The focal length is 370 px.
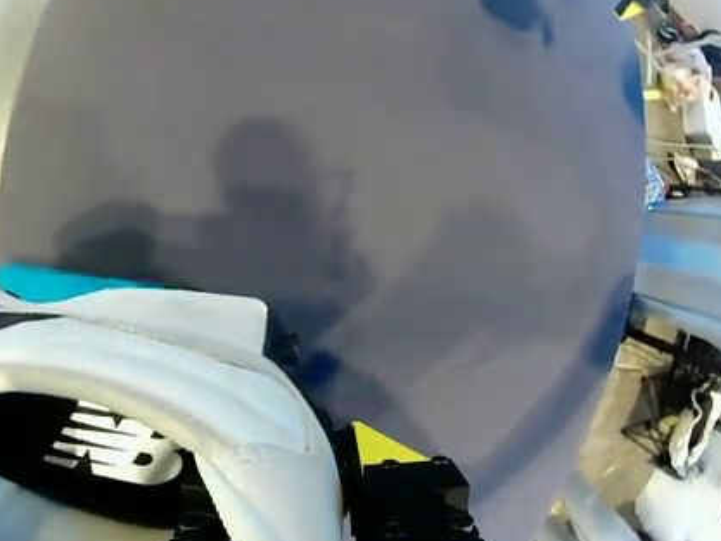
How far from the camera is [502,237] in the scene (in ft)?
1.432

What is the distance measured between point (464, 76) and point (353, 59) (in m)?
0.139

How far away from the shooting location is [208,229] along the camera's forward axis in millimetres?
366

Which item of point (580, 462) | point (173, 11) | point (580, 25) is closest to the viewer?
point (173, 11)

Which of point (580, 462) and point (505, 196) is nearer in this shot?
point (505, 196)

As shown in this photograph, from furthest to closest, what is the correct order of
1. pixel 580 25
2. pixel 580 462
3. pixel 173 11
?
pixel 580 462
pixel 580 25
pixel 173 11

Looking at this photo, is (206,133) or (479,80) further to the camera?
(479,80)

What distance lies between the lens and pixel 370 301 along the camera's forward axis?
41.3 centimetres

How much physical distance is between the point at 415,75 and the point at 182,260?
34.1 centimetres

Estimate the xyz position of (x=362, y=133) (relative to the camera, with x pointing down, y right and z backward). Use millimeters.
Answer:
(-151, 4, -385)

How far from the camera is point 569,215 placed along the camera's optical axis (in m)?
0.455

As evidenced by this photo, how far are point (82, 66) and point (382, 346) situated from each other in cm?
51.7

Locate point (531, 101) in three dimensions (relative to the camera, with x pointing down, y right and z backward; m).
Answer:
(-0.230, 0.236, -0.421)

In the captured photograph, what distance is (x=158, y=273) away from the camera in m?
0.360

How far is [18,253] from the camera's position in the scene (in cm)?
31.1

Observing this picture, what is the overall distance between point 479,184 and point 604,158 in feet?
0.820

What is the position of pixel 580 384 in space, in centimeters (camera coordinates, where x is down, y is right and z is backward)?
(18.3, 37.0, -50.9)

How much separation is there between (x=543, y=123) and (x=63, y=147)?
24.29 inches

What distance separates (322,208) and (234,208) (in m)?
0.095

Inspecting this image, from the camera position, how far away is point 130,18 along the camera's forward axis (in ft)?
0.995

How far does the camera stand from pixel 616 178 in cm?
46.9

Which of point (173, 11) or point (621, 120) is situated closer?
point (173, 11)

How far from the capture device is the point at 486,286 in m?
0.441
